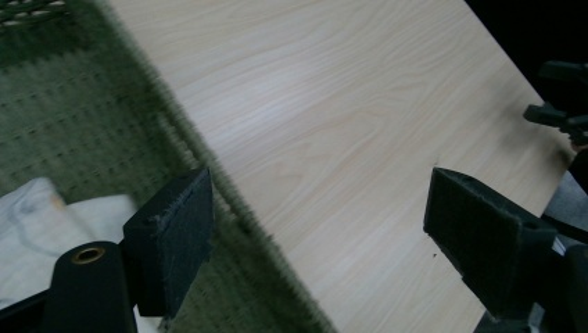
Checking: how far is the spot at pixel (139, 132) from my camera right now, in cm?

24.9 cm

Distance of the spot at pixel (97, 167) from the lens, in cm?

23.0 cm

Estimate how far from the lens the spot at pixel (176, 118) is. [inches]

5.8 in

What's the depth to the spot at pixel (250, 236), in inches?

6.0 in

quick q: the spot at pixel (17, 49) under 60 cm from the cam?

yes

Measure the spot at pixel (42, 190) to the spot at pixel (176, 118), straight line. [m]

0.112 m

